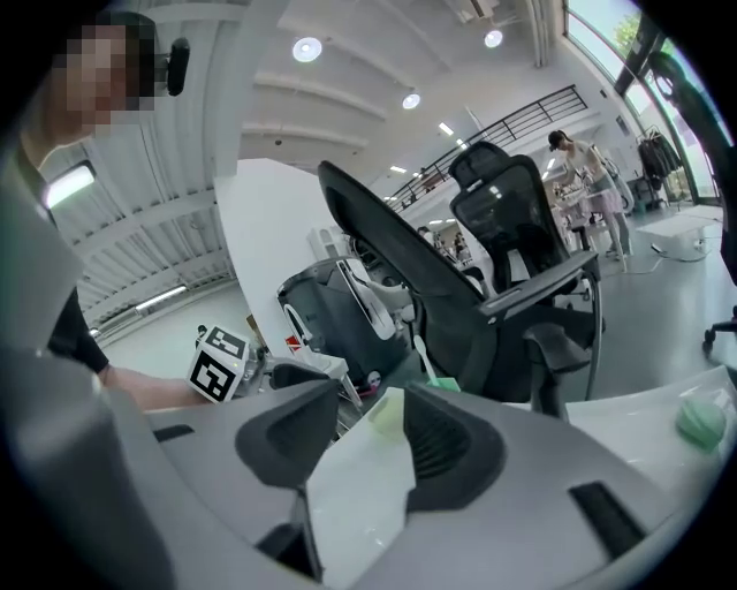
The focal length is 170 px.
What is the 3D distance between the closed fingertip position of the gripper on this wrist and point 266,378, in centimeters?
19.4

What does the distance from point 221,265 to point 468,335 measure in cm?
461.1

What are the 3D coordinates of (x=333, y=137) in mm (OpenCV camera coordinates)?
(-1274, -5287, 4573)

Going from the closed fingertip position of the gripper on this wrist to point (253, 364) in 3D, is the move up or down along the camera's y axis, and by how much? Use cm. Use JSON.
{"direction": "down", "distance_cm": 4.5}

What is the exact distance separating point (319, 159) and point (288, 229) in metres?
5.20

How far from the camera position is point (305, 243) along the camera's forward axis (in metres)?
2.30

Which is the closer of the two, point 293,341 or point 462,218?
point 462,218

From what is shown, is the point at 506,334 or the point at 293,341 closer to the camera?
the point at 506,334

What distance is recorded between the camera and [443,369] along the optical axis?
1.445 ft

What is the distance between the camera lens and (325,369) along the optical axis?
748 mm

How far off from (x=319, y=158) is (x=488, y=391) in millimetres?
7398

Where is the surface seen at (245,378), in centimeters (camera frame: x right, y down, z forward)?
(-16.1, 10.7, 18.2)

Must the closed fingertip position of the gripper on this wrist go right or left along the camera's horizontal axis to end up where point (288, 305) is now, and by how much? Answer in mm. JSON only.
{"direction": "left", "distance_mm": 356}

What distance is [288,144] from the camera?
13.527ft

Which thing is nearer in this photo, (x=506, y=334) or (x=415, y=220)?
(x=506, y=334)

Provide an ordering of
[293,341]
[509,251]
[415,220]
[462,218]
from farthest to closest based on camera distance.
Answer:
1. [415,220]
2. [293,341]
3. [462,218]
4. [509,251]

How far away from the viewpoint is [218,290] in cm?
344.7

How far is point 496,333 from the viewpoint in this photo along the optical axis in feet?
0.80

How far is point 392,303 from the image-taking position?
122.2 centimetres

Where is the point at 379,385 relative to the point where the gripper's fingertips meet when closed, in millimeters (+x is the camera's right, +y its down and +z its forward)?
(69, 639, 1137)

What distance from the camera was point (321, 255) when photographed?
251.9 cm

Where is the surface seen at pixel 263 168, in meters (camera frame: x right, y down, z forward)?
(-1.703, -1.991, 2.113)

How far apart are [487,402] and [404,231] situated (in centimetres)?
23.0

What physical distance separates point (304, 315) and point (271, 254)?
0.90m

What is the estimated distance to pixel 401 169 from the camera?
20.688 feet

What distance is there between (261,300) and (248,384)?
1466 mm

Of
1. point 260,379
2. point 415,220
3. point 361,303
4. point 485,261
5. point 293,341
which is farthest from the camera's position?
point 415,220
